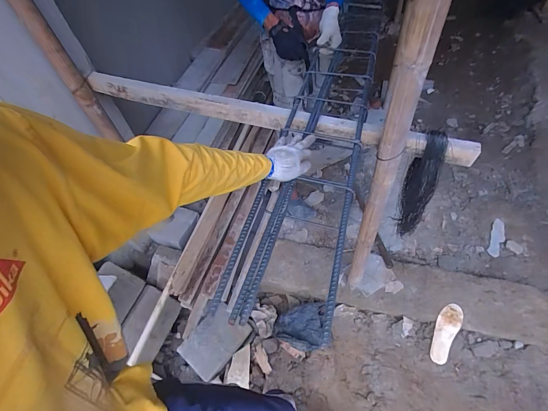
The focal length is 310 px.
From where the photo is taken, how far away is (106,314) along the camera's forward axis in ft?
1.179

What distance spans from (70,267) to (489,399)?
65.16 inches

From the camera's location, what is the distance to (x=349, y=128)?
902mm

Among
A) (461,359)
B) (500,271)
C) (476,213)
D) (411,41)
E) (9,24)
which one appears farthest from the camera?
(476,213)

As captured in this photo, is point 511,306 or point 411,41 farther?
point 511,306

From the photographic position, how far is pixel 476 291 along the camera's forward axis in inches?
59.22

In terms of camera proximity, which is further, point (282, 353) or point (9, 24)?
point (282, 353)

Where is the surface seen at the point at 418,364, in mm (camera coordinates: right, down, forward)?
(651, 715, 1393)

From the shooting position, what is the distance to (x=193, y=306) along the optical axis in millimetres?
1548

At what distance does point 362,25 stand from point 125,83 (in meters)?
1.028

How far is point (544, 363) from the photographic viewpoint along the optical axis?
1.328 meters

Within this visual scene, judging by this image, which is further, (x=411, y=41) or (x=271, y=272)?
(x=271, y=272)

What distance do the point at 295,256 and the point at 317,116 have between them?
97.6cm

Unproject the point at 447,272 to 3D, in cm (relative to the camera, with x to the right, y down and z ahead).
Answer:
(87.8, 33.9, 156.7)

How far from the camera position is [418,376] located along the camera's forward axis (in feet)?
4.472

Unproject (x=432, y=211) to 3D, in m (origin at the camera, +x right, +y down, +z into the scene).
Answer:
(0.969, 0.033, 1.890)

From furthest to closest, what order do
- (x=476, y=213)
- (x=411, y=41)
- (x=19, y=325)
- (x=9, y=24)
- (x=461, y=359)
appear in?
(x=476, y=213), (x=461, y=359), (x=9, y=24), (x=411, y=41), (x=19, y=325)

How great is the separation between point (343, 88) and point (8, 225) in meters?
1.169

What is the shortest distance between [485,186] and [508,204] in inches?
6.53

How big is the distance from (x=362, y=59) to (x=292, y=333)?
4.207 feet

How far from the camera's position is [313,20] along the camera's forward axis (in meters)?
1.411

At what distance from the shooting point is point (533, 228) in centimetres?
180.8

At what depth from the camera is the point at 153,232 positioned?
182.9 cm
